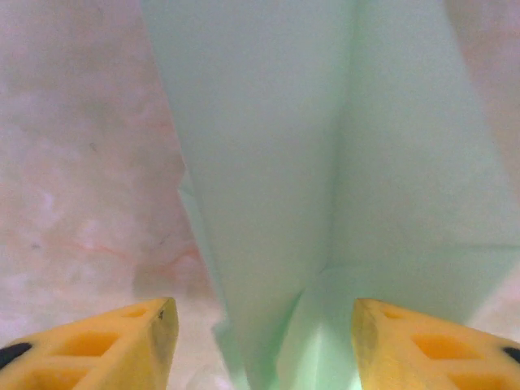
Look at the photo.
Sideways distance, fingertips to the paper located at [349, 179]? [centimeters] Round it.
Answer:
Something like 3 centimeters to the right.
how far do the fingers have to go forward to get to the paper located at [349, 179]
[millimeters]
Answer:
The paper located at [349, 179] is 27 millimeters ahead.
